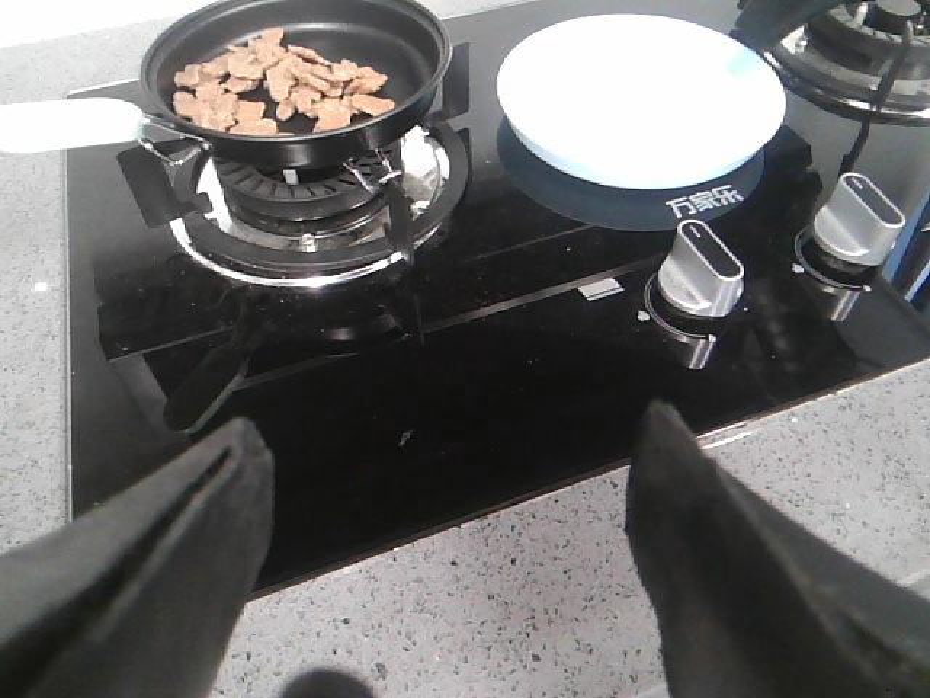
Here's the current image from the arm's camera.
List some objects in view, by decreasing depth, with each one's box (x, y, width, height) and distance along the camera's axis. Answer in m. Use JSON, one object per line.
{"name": "white plate", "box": [497, 15, 289, 174], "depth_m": 0.498}
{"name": "black frying pan", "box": [141, 0, 309, 167], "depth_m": 0.428}
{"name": "brown meat piece", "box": [201, 54, 27, 25], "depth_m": 0.412}
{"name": "brown meat piece", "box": [174, 64, 28, 25], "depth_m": 0.407}
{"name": "brown meat piece", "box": [228, 52, 36, 28], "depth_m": 0.403}
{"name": "brown meat piece", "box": [195, 81, 30, 24], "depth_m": 0.399}
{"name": "brown meat piece", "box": [222, 76, 38, 17], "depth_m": 0.396}
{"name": "brown meat piece", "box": [173, 90, 29, 29], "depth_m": 0.393}
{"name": "brown meat piece", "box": [266, 61, 30, 41], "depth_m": 0.391}
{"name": "brown meat piece", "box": [235, 100, 31, 24], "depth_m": 0.388}
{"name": "brown meat piece", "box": [350, 95, 45, 21], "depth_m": 0.385}
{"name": "brown meat piece", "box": [275, 99, 21, 22], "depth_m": 0.384}
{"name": "brown meat piece", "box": [289, 86, 34, 29], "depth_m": 0.381}
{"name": "brown meat piece", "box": [230, 118, 48, 17], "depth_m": 0.380}
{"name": "brown meat piece", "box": [314, 99, 38, 33], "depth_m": 0.374}
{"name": "black gas stove", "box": [67, 0, 863, 589], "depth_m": 0.374}

